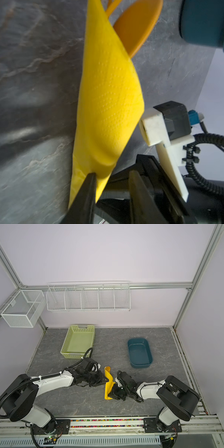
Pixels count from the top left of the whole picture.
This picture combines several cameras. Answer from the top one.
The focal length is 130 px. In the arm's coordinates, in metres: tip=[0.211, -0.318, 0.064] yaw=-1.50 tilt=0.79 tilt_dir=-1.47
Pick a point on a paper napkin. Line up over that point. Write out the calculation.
Paper napkin: at (108, 103)
Spot straight below the gripper: (70, 144)
Gap right in the image ~ 0.000 m
Gap up in the image ~ 0.057 m
Image right, in the arm's axes = (cos(yaw), sin(yaw)) = (cos(-1.50), sin(-1.50)) = (0.071, -0.997)
Image up, in the arm's axes = (-sin(yaw), cos(yaw)) = (0.997, 0.071)
Move = gap right * image right + gap up * image up = 0.000 * (0.071, -0.997) + 0.057 * (0.997, 0.071) = (0.057, 0.004) m
New position = tip + move = (0.211, -0.318) + (0.057, 0.004) = (0.268, -0.314) m
Distance to move = sqrt(0.057**2 + 0.004**2) = 0.057 m
Already lined up (within 0.02 m)? 0.057 >= 0.02, so no
